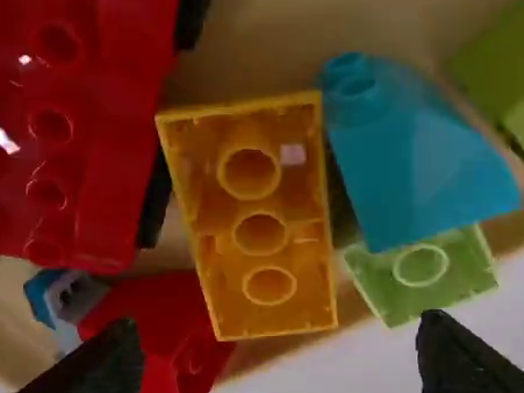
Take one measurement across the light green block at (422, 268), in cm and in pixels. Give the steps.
Physical size ≈ 3.4 cm
Edge pixels: (358, 290), (490, 247)
Size in pixels = √((490 − 358)² + (290 − 247)²) = 139 px
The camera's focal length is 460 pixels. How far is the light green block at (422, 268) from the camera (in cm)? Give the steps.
Depth = focal length × physical size / size in pixels = 460 × 3.4 / 139 = 11.3 cm
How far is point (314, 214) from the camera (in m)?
0.10
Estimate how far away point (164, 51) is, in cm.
7.8
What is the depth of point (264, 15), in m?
0.10
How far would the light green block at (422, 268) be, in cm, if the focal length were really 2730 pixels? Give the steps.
Depth = focal length × physical size / size in pixels = 2730 × 3.4 / 139 = 66.8 cm
